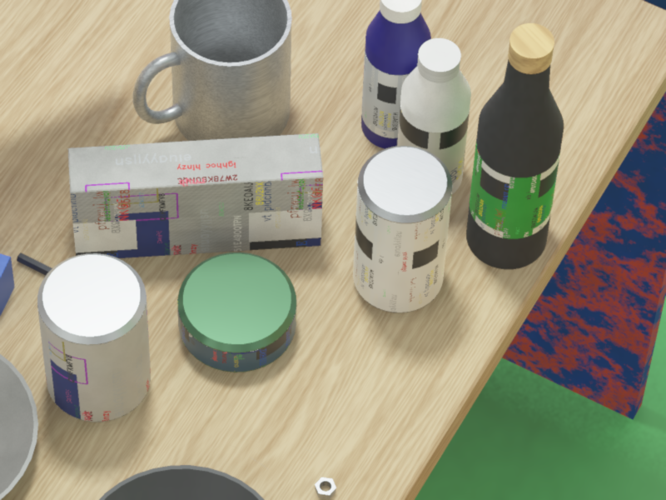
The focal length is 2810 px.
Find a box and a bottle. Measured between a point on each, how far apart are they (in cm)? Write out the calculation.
Box: at (196, 196), depth ≈ 200.3 cm
Bottle: at (390, 66), depth ≈ 203.8 cm
Gap in the image plane ≈ 16.8 cm
Depth gap = 203.8 − 200.3 = 3.5 cm
Total distance = √(gap in the image plane² + depth gap²) = √(16.8² + 3.5²) = 17.2 cm
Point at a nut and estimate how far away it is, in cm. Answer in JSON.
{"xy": [325, 482], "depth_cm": 195.4}
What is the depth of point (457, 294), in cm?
204.9
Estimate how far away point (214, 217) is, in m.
2.027
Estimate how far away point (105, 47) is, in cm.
216.9
